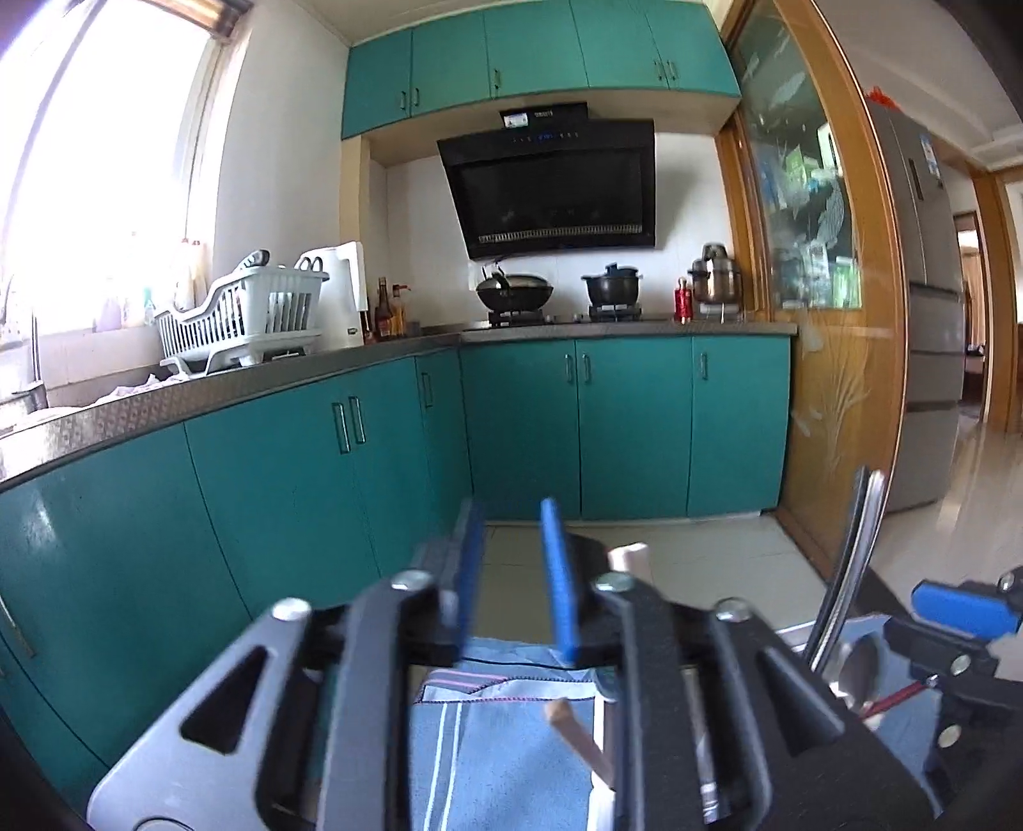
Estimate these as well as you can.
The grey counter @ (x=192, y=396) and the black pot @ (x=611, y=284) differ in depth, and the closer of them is the grey counter.
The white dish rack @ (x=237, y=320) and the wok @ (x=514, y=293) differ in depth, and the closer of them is the white dish rack.
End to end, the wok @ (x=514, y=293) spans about 29.2 cm.
